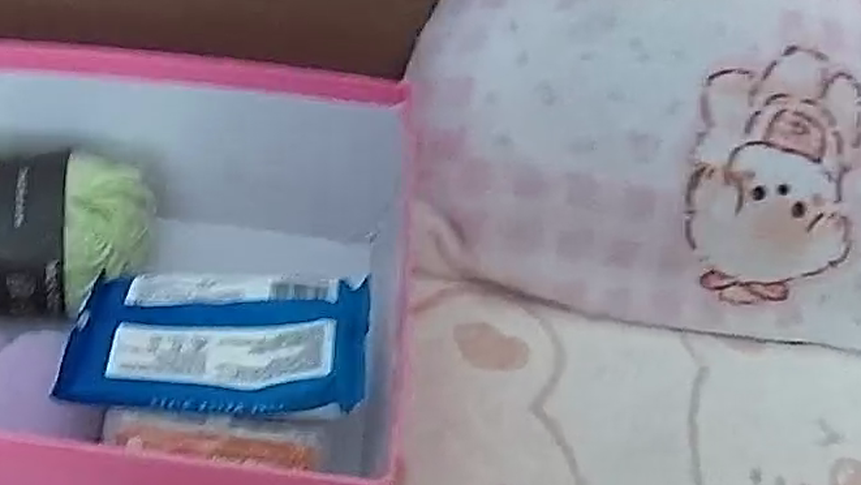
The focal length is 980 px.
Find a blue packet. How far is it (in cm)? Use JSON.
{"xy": [158, 340], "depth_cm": 38.9}
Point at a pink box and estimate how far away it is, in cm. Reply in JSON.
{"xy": [280, 170], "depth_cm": 47.1}
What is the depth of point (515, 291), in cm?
49.6
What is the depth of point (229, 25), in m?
0.498
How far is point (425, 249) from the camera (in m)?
0.494
